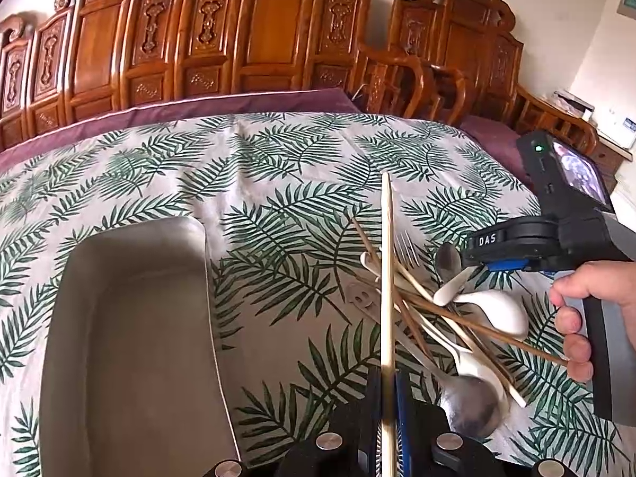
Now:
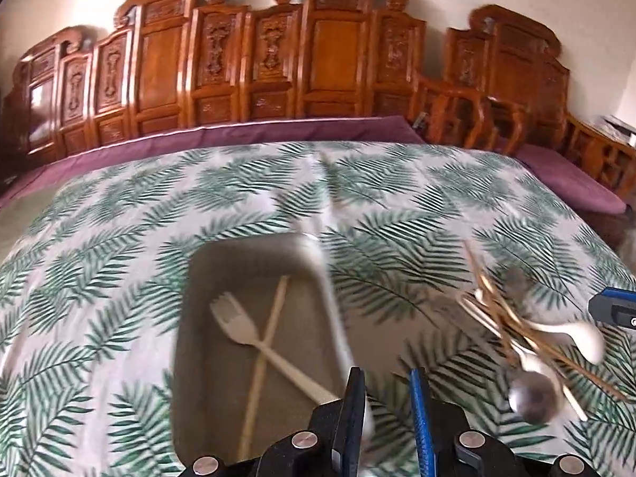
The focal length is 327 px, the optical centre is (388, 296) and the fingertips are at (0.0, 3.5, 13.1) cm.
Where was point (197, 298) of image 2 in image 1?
[78, 301]
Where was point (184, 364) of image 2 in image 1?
[54, 382]
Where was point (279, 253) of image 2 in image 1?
[160, 242]
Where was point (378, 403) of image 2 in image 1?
[273, 422]
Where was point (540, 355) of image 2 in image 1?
[476, 352]
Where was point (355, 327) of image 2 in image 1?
[249, 326]
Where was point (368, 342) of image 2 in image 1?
[263, 344]
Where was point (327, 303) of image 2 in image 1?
[207, 300]
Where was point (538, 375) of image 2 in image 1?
[476, 380]
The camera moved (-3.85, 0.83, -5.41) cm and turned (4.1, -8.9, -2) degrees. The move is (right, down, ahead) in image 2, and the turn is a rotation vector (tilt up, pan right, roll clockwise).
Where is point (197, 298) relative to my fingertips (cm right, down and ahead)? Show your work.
Same point in image 1: (78, 301)
Lens distortion: too large to triangulate
Depth by eye ≈ 24.2 cm
Right of the camera ≈ -16.1 cm
Down from the camera ≈ 0.1 cm
Offset = (right, down, depth) − fingertips = (-16.1, 0.1, 24.2) − (0.0, 3.5, 13.1) = (-16.1, -3.4, 11.1) cm
Between the fingers? no
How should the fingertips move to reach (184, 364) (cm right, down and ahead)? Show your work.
Same point in image 1: (54, 382)
Lens distortion: too large to triangulate
Depth by eye ≈ 19.2 cm
Right of the camera ≈ -14.3 cm
Down from the camera ≈ 4.8 cm
Offset = (right, down, depth) − fingertips = (-14.3, 4.8, 19.2) − (0.0, 3.5, 13.1) = (-14.3, 1.3, 6.1) cm
Between the fingers? no
